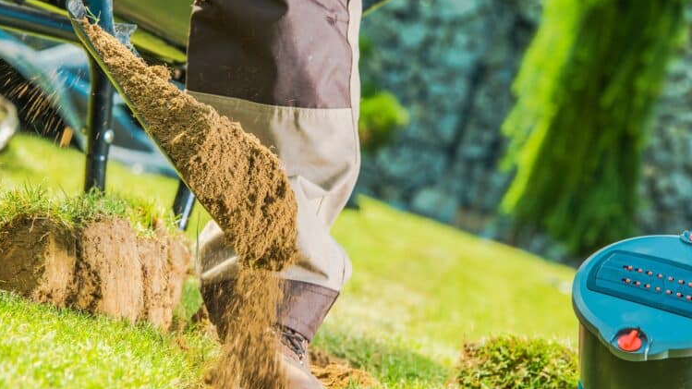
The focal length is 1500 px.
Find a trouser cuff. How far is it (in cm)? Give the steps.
Position in the image: (290, 310)
Opposite edges: (203, 300), (331, 306)
Apparent size = √((331 - 203)² + (306 - 300)²) = 128 px
Actual size ≈ 19.4 cm
Distance from the camera = focal length × actual size / apparent size = 1500 × 19.4 / 128 = 227.3 cm
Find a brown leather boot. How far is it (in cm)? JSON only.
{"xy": [289, 333], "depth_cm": 225.9}
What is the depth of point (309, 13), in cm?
229.0
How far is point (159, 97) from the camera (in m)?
2.173
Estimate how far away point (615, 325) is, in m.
2.163
